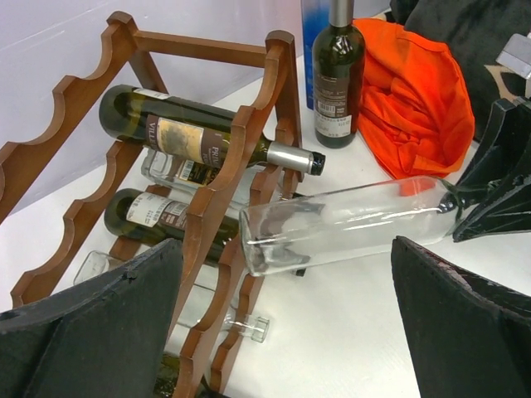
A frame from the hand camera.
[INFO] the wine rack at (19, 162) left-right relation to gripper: Left
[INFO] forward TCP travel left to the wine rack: 0.17 metres
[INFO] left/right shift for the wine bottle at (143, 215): Left by 0.20 metres
